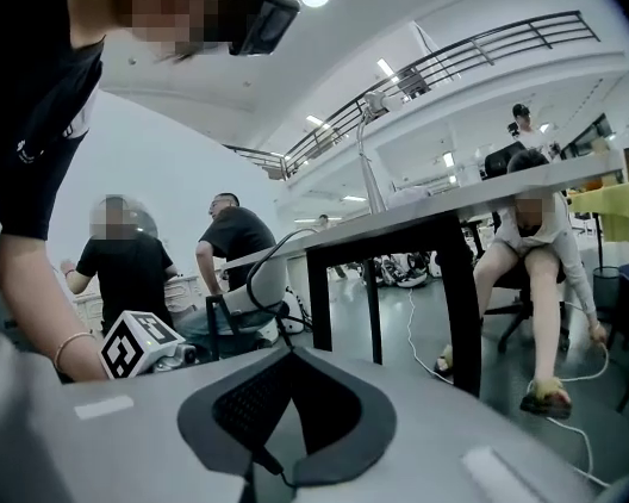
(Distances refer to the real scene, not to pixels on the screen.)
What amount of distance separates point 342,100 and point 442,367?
21.577ft

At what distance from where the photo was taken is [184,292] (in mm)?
1117

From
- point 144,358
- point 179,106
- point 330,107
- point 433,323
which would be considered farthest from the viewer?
point 330,107

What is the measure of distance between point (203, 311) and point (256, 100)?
19.716 feet

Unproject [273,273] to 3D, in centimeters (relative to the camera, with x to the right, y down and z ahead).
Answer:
(-20.6, 11.1, 88.3)

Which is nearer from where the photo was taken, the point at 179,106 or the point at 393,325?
the point at 393,325

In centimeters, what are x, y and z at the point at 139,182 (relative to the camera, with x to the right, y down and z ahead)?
(-166.4, -68.9, 123.2)

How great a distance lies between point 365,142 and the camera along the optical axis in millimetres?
2959

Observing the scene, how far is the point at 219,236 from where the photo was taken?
2.559 feet

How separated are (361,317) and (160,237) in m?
2.14

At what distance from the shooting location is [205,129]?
15.550 feet

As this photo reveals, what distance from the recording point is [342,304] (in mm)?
2318

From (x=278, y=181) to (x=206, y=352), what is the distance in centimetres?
462.9

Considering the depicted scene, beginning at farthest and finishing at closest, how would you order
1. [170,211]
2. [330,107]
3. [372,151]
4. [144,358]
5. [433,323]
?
[330,107] > [372,151] > [170,211] > [433,323] > [144,358]

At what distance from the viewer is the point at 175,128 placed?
59.94 inches

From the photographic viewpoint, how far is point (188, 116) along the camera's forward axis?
394.5cm

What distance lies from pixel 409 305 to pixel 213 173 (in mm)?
2622

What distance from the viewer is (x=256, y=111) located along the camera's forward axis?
15.382ft

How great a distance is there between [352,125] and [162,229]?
13.796ft

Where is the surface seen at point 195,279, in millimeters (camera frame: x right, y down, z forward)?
(-920, 215, 1221)

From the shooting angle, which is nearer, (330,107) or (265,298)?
(265,298)

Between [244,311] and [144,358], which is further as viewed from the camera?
[244,311]

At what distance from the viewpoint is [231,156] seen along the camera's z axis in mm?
2100
